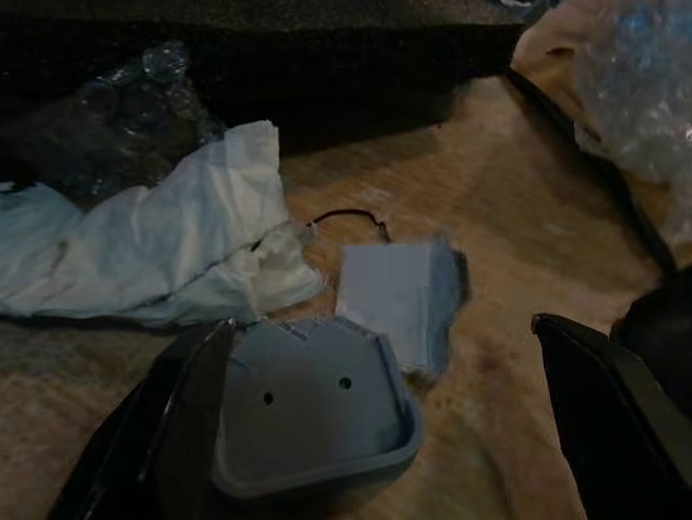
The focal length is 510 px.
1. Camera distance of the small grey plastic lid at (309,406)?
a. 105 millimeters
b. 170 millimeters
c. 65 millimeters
a
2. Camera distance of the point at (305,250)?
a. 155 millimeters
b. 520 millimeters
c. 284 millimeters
a
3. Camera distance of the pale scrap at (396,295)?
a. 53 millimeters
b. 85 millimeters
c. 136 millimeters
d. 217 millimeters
c
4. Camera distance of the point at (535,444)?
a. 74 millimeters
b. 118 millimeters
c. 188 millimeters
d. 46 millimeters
b
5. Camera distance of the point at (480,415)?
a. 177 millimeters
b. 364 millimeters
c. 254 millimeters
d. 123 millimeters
d
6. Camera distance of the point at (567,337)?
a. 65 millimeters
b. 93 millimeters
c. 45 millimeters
b
